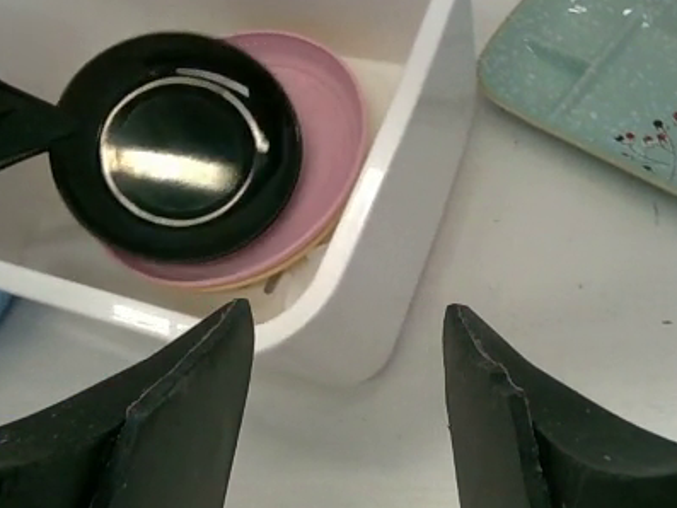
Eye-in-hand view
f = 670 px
**how far is it the mint dish at (672,84) to the black plate at (178,150)
Give it in meters. Tell me briefly.**
About 0.316 m.

**how far is it the point at (340,258) to the pink plate at (324,109)
Give it in meters. Tell me briefly.**
About 0.208 m.

**how far is it the point at (384,108) to the point at (577,58)
Give it in meters. Tell me briefly.**
About 0.135 m.

**how far is it the point at (96,409) to the point at (621,11)
Give it in meters. Tell me briefly.**
About 0.460 m.

**how far is it the point at (280,186) to the point at (396,326)
Give it in meters. Tell me briefly.**
About 0.108 m.

**Report the depth value at the black plate at (178,150). Give it in meters. Tell me briefly.**
Depth: 0.413 m.

